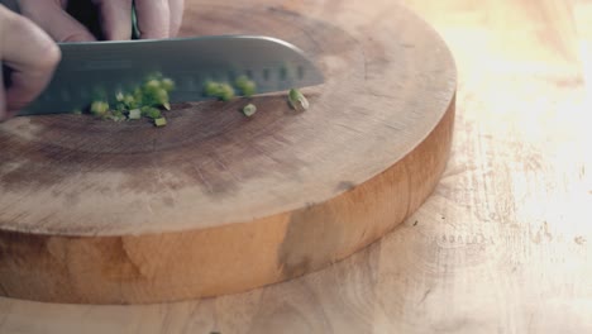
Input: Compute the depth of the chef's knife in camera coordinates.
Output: 836 millimetres
